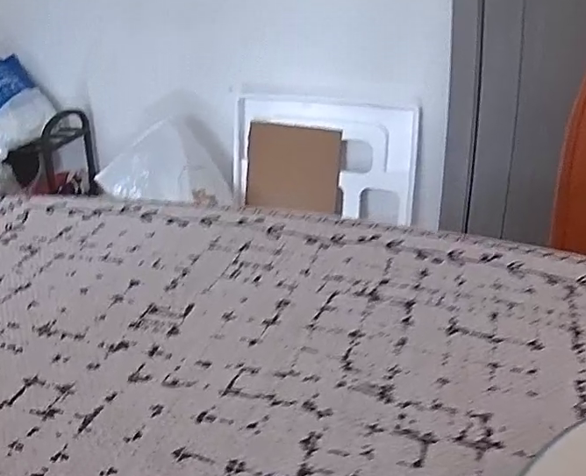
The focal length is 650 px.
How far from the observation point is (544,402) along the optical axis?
268mm

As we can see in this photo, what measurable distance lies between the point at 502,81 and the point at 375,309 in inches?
52.04

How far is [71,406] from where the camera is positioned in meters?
0.260

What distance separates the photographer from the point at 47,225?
448 millimetres

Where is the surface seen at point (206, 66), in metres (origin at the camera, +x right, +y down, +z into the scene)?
(-0.219, -0.466, 1.713)

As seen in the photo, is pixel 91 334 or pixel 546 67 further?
pixel 546 67

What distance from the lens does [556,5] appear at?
139.0cm

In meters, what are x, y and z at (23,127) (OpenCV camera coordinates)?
(-0.743, -0.333, 1.724)

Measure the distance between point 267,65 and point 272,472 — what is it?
5.048ft

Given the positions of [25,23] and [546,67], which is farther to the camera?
[25,23]

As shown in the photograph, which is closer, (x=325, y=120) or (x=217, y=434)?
(x=217, y=434)

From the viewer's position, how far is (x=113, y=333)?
0.319m

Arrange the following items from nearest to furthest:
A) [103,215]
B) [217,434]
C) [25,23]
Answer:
[217,434] → [103,215] → [25,23]

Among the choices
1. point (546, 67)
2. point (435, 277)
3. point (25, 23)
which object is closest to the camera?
point (435, 277)

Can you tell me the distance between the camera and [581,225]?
55.6 centimetres

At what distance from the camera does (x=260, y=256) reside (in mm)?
397

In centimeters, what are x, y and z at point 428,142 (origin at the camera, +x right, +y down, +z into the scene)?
(34.2, -24.6, 162.3)

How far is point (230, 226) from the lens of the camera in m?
0.436

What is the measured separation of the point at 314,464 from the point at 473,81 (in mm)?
1439

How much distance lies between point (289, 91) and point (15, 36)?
0.866 metres

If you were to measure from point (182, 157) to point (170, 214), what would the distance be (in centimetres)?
119.0

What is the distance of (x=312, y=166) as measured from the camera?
1676 mm

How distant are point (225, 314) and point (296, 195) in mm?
1386
